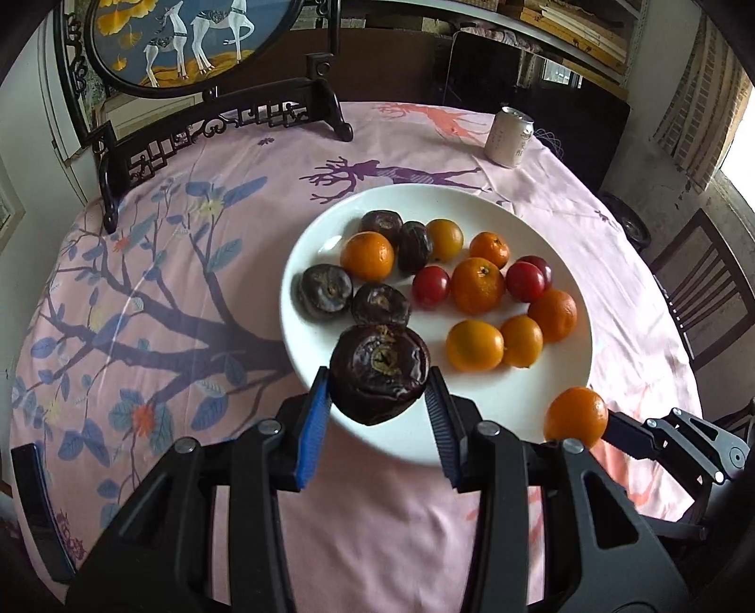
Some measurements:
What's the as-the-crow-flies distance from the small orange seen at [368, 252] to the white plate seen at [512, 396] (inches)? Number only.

6.0

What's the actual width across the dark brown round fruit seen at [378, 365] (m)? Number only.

0.039

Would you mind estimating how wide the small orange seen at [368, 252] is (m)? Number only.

0.039

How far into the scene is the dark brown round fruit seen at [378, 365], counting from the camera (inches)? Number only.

4.4

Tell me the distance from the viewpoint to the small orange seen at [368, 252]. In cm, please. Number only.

20.9

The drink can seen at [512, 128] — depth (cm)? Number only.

34.4

